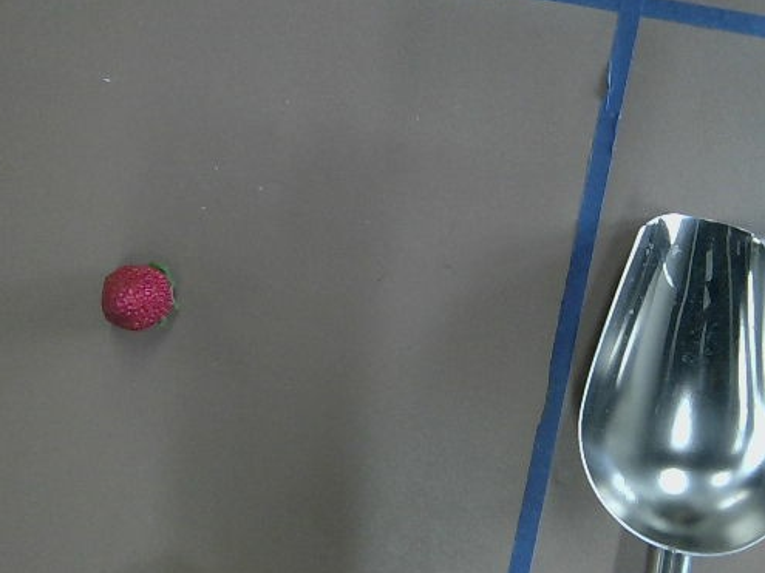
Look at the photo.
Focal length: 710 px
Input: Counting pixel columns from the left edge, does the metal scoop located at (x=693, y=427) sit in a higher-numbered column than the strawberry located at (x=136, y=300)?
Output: yes
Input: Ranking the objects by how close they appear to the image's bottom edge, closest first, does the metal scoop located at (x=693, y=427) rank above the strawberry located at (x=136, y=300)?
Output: yes
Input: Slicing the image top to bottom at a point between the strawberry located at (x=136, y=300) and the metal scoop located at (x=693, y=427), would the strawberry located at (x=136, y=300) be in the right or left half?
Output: left
